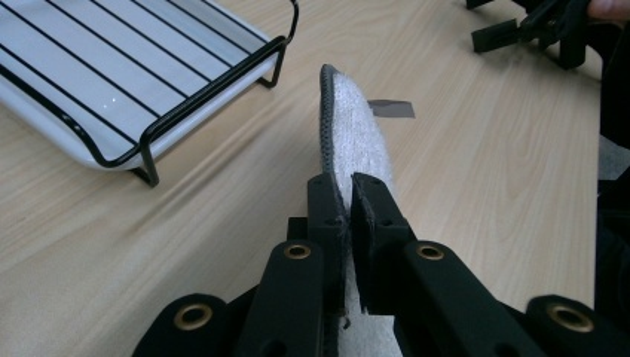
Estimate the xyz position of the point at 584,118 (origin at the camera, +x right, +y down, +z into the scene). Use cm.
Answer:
(28.2, -6.3, 33.5)

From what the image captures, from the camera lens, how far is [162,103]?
0.636 feet

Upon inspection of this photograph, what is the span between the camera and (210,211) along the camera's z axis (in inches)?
6.73

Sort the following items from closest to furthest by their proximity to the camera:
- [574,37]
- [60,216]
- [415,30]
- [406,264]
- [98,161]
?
[406,264]
[98,161]
[60,216]
[415,30]
[574,37]

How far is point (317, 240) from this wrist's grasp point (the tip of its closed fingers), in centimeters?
3.6

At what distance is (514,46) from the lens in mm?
378

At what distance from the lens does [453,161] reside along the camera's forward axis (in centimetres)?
24.4

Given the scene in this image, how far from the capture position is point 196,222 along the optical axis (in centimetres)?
16.6

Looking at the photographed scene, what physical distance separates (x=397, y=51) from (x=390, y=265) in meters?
0.272

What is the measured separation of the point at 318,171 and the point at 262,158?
0.036 m

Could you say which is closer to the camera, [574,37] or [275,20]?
[275,20]

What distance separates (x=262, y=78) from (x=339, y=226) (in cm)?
17.4

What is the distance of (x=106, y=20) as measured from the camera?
0.709ft

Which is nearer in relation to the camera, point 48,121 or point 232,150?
point 48,121

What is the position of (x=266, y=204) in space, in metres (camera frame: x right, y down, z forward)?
(-0.027, 0.015, 0.183)

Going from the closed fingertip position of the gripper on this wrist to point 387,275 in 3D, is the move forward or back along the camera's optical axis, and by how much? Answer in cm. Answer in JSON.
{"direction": "back", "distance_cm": 3.4}

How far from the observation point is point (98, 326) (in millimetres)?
132

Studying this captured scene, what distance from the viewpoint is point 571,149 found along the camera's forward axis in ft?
0.978

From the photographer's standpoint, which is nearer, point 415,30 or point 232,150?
point 232,150

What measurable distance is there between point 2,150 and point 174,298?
0.374ft

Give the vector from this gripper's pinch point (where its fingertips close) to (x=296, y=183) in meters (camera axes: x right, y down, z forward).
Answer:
(-0.021, -0.004, 0.082)

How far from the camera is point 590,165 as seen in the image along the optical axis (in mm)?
292

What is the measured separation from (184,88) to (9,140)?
91mm

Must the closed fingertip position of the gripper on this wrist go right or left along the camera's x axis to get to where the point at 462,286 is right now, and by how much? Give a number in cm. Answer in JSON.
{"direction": "right", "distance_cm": 1.8}

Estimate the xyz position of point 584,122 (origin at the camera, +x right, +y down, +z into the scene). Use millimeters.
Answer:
(278, -58, 330)

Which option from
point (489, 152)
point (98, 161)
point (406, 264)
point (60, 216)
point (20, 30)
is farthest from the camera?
point (489, 152)

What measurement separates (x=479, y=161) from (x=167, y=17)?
0.847ft
